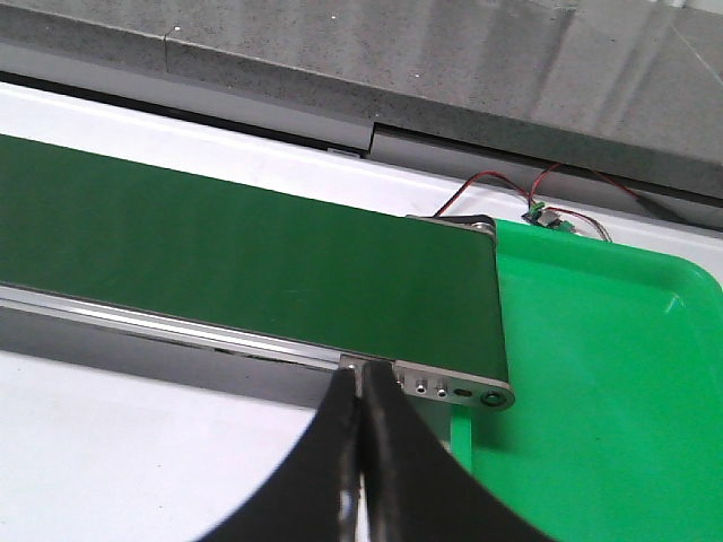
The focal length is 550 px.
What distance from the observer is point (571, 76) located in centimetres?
67.9

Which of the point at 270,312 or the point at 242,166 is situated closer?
the point at 270,312

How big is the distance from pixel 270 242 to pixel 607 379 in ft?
0.953

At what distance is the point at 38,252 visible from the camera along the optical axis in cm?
36.3

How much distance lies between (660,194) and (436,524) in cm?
65.5

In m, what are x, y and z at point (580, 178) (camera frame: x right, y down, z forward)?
(0.247, -0.088, 0.621)

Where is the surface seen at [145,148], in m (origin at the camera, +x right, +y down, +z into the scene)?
(-0.222, -0.114, 0.583)

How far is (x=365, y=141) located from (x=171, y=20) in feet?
0.795

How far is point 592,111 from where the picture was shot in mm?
613

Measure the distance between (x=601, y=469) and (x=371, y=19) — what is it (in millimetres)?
570

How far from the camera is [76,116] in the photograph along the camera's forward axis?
1.976 feet

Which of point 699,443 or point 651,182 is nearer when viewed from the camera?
point 699,443

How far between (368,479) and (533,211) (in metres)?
0.546

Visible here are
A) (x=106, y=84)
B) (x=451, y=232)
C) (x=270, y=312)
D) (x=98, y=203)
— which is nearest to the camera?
(x=270, y=312)

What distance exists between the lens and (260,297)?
369mm

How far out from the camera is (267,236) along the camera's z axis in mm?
414

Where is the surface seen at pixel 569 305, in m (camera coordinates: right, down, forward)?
(0.194, 0.044, 0.512)

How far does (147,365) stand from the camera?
1.256 feet

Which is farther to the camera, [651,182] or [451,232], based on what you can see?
[651,182]

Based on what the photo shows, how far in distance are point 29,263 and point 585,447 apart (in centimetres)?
39.6

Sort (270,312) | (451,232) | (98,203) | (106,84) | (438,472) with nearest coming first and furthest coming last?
(438,472)
(270,312)
(98,203)
(451,232)
(106,84)

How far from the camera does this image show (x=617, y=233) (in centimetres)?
60.9

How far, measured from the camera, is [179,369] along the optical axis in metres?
0.383
